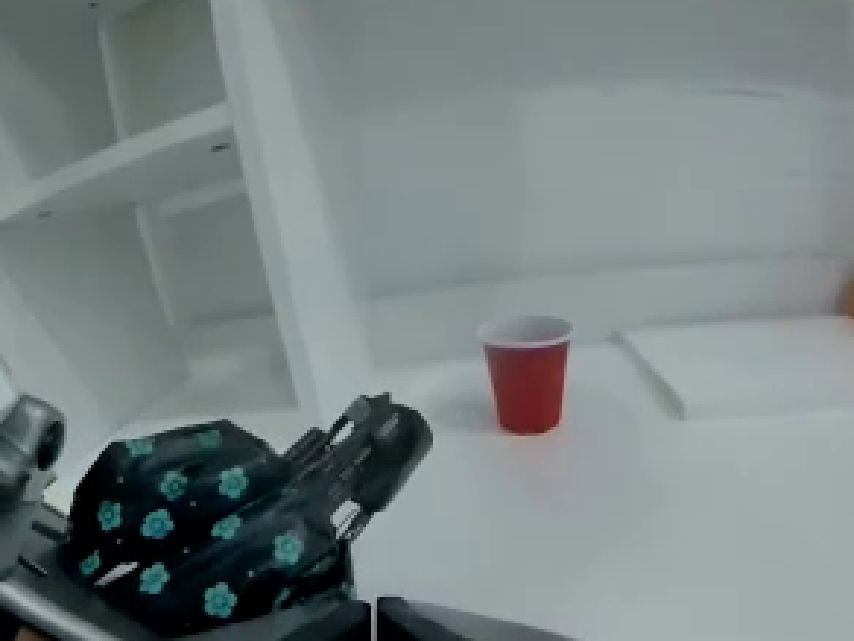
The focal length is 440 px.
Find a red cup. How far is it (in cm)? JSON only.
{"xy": [530, 370], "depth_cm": 30.8}
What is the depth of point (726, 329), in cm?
43.2
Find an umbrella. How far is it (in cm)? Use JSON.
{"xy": [200, 519], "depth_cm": 10.3}
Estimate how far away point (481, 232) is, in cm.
49.1
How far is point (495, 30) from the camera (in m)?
0.40
